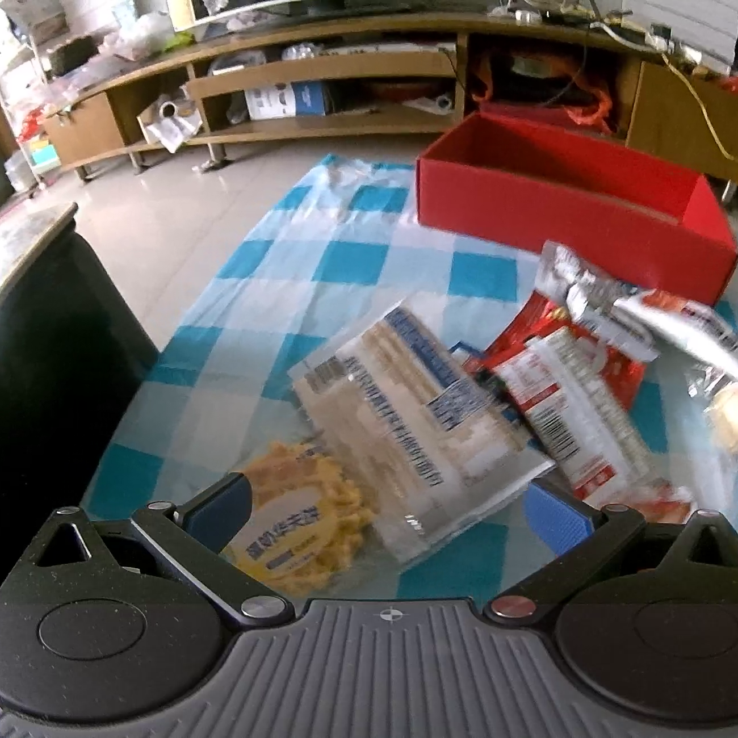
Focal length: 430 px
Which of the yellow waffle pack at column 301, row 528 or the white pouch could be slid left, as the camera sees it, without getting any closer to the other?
the yellow waffle pack

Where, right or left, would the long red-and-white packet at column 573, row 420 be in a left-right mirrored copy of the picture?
left

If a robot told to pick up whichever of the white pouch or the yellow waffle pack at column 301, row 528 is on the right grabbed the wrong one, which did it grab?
the yellow waffle pack

